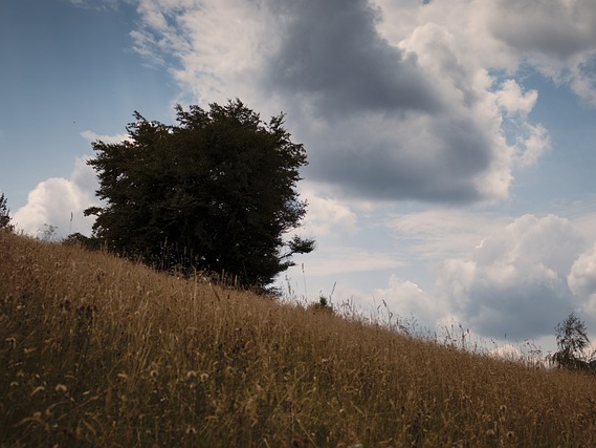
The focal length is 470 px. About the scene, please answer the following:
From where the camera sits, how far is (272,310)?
8.53 m

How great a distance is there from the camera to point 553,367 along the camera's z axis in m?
12.4

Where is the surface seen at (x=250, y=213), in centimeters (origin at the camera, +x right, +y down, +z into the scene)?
(-190, -42, 1905)

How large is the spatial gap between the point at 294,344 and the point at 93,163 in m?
20.6

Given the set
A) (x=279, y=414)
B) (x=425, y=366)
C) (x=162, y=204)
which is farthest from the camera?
(x=162, y=204)

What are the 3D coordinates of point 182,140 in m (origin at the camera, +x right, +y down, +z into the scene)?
(-4.71, -3.42, 19.32)

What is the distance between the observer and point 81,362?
4.25 meters

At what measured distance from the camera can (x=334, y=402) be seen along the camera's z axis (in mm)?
4803

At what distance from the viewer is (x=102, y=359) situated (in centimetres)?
438

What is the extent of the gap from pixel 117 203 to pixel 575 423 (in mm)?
18960

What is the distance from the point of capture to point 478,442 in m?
4.87

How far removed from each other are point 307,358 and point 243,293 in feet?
17.2

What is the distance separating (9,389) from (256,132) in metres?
17.8

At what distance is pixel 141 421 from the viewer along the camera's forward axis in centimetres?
364

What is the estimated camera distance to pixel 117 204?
68.5 feet

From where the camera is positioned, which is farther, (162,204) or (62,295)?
(162,204)

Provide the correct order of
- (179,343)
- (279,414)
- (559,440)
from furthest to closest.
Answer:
1. (559,440)
2. (179,343)
3. (279,414)

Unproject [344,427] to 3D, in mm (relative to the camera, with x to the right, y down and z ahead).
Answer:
(406, 1795, 4190)

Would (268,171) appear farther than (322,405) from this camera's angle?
Yes

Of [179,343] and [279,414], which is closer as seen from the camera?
[279,414]

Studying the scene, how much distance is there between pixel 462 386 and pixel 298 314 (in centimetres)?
353

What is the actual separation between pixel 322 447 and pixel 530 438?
311 cm

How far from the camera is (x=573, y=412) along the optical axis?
7255mm
